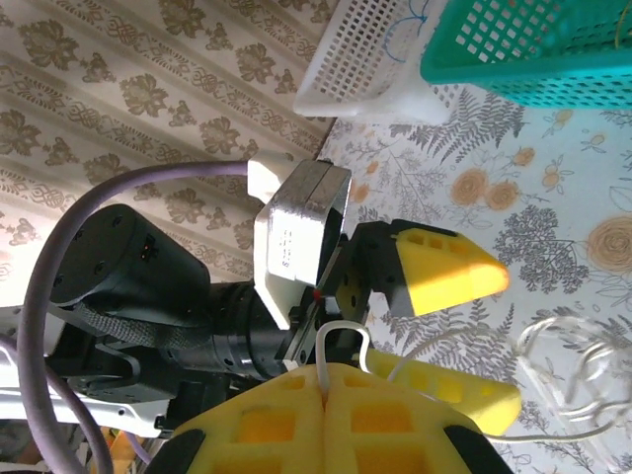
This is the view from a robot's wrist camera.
farther from camera (the spot at (167, 311) vs the spot at (247, 291)): The spot at (247, 291)
distance camera to the spot at (212, 243): 73.6 centimeters
the spot at (471, 39) / the spot at (343, 53) distance: 27.9 centimeters
depth at the spot at (528, 365): 27.6 centimeters
the spot at (471, 39) distance from lens: 33.8 centimeters
d(the spot at (528, 365), the spot at (247, 291)): 21.0 centimeters
